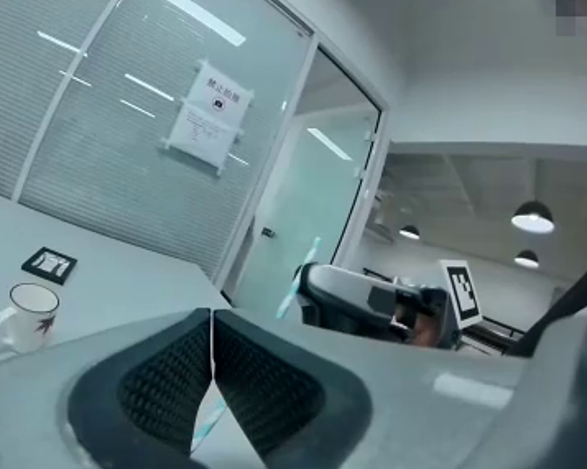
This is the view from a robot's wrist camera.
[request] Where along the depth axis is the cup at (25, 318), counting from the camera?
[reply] It's 21.1 cm away.
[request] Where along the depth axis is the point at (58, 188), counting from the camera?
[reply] It's 73.1 cm away.
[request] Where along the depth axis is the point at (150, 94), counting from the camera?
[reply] It's 88.0 cm away.
